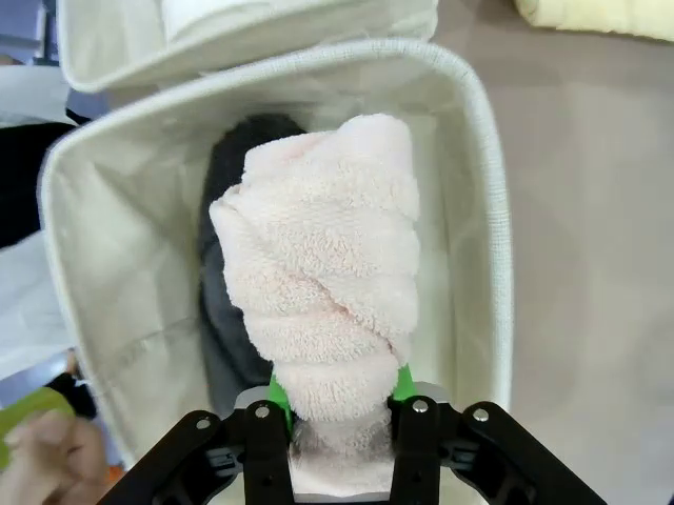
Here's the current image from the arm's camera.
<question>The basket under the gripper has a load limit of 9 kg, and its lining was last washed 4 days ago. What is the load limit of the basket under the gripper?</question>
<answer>The basket's load limit is 9 kg.</answer>
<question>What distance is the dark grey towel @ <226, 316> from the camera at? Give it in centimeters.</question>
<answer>23.2 centimetres</answer>
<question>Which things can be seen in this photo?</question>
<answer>Two fabric-lined baskets, a pale pink towel, a dark grey rolled cloth, a black gripper with green tips, part of a pale yellow cloth, and a person's hand are in view.</answer>
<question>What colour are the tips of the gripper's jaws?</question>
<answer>Bright green</answer>
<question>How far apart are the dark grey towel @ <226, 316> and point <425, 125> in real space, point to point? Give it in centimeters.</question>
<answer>18.0 centimetres</answer>
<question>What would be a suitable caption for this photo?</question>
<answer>A robotic gripper holds a rolled towel over a fabric basket.</answer>
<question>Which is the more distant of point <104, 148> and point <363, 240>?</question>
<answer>Point <104, 148></answer>
